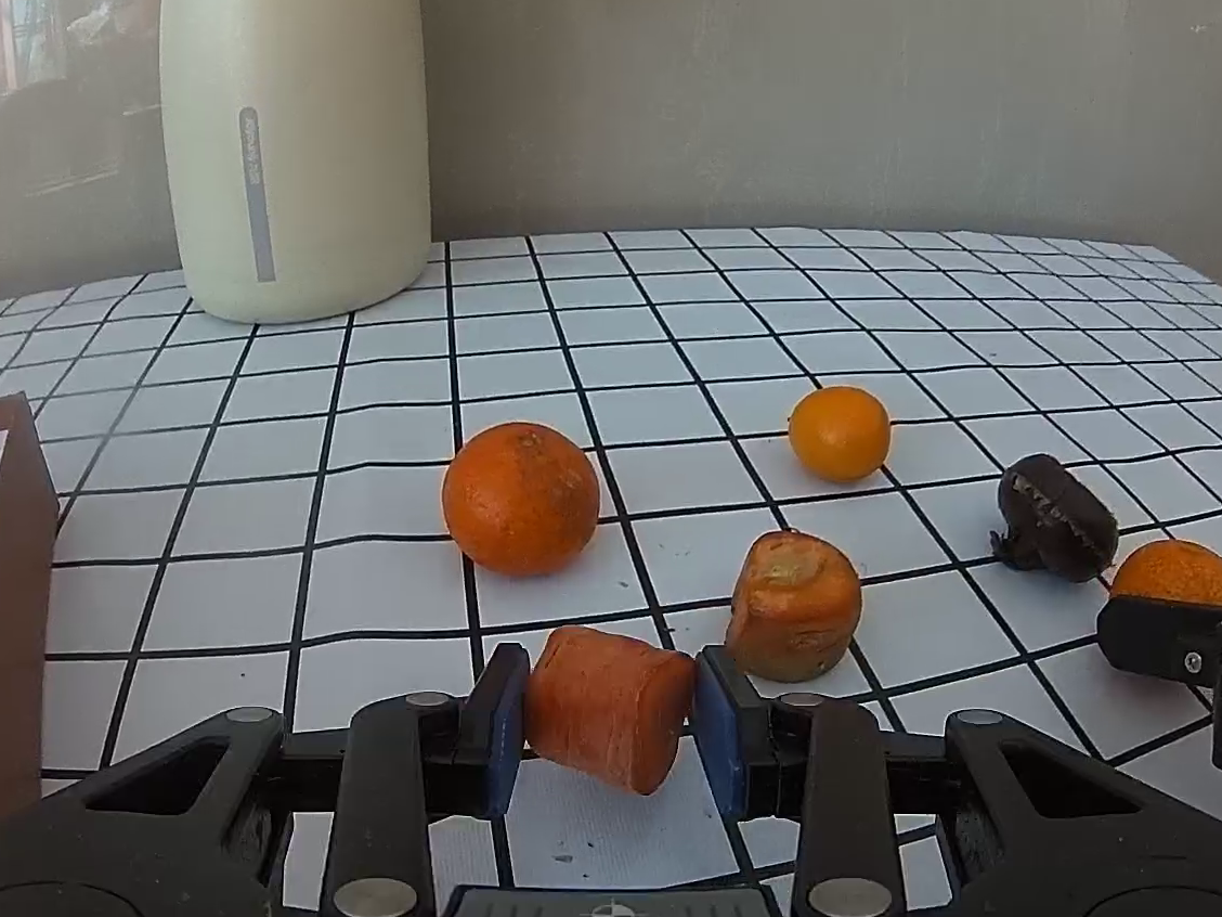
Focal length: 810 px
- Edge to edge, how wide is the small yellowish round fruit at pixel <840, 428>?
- About 1.3 in across.
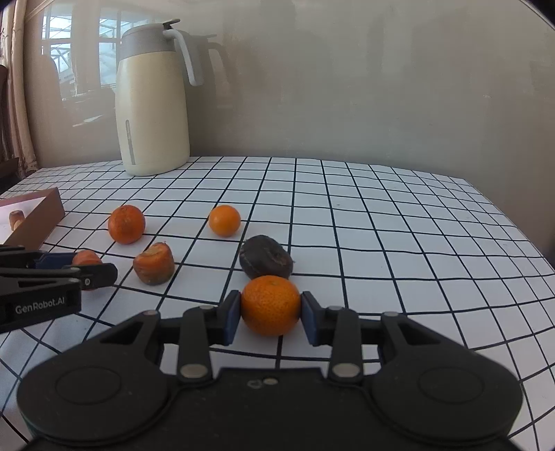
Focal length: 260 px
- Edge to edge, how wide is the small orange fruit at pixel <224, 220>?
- About 1.2 in across.
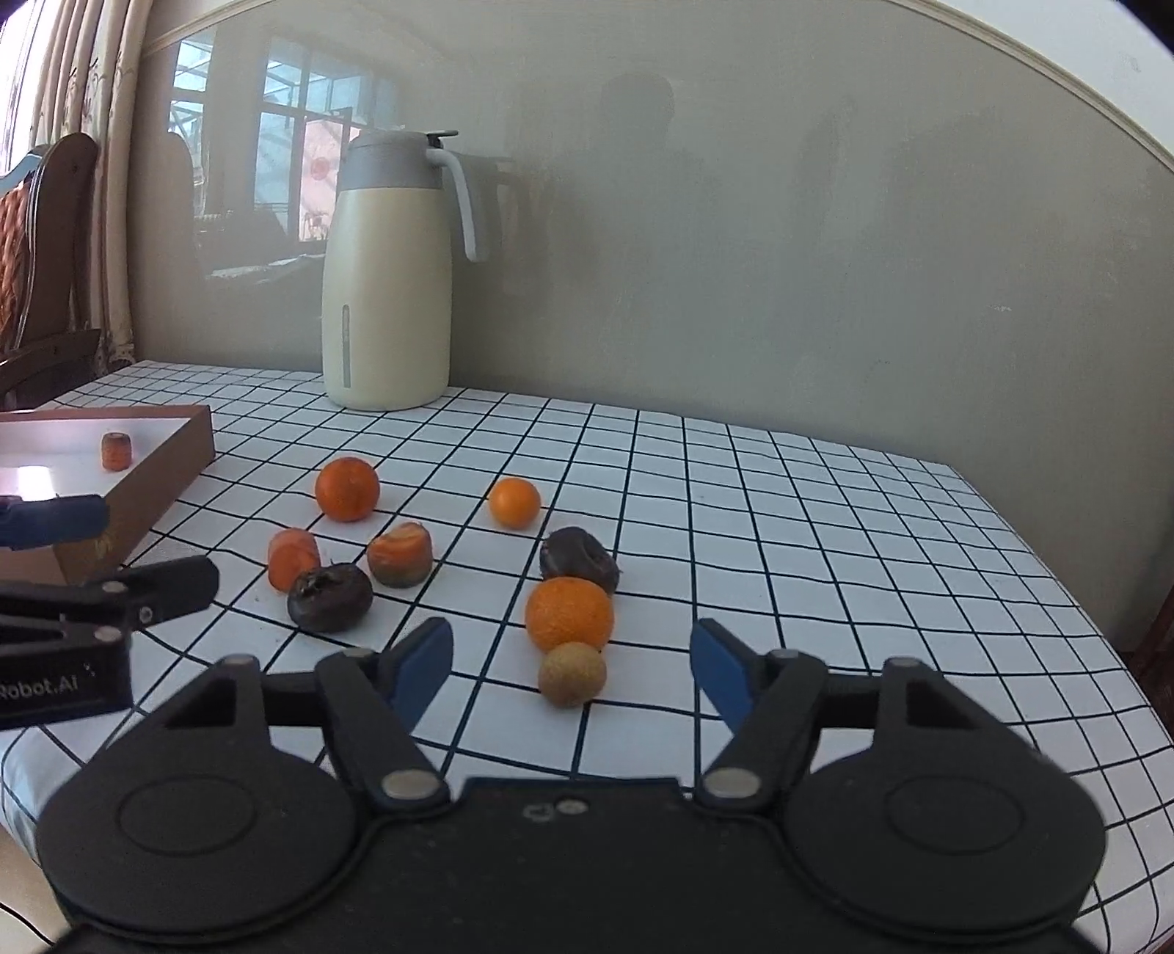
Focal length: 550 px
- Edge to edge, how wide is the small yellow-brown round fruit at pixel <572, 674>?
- About 1.0 in across.
